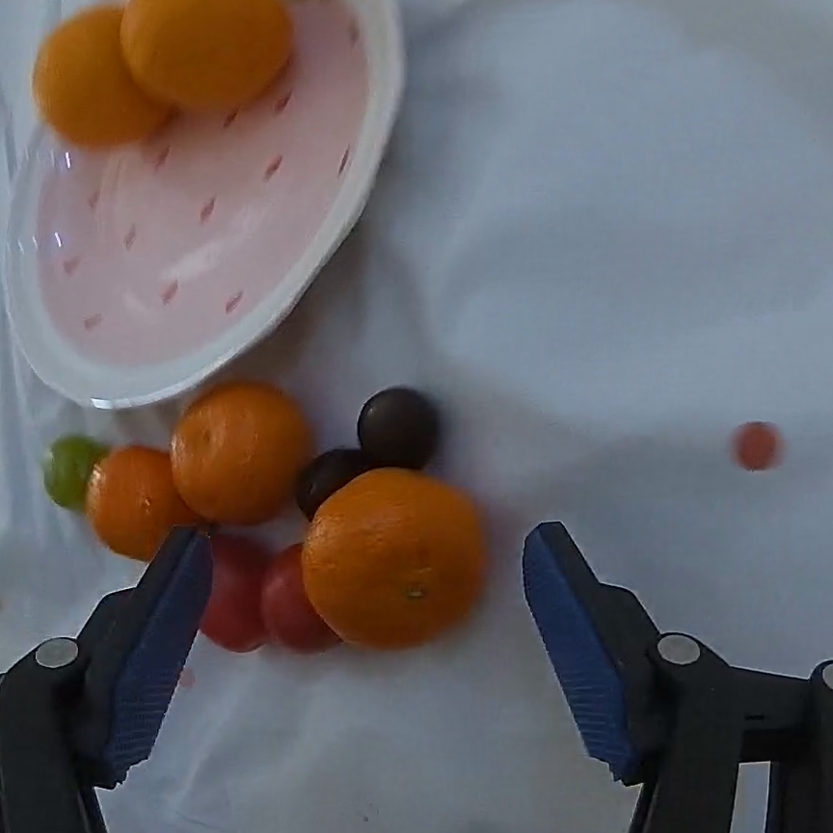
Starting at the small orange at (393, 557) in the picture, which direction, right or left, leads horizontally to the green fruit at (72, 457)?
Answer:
Left.
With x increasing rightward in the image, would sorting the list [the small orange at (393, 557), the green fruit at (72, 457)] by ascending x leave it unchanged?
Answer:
No.
